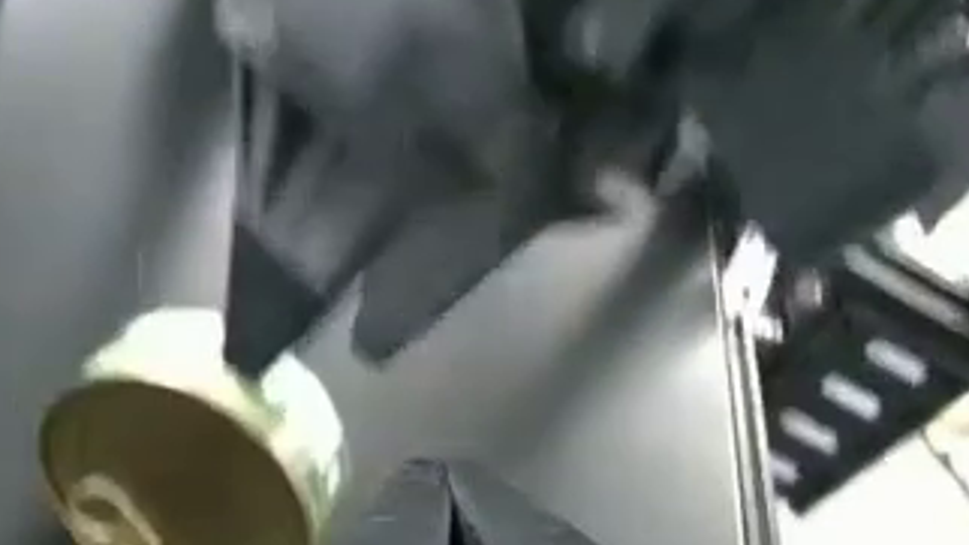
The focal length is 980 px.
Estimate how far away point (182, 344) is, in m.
0.245
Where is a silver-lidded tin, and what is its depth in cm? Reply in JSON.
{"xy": [191, 459], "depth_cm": 25.4}
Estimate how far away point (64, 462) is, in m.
0.265
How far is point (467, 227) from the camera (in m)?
0.234
